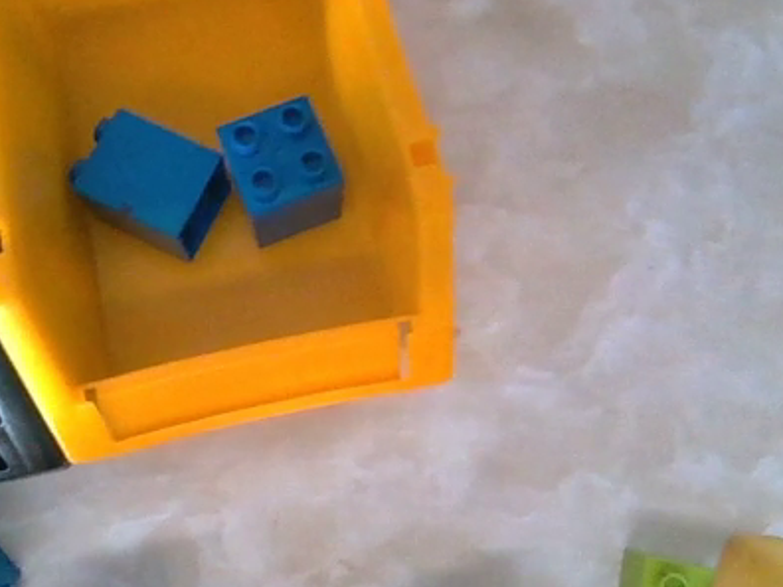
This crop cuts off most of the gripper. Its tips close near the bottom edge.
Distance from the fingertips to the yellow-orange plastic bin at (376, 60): 15 cm.
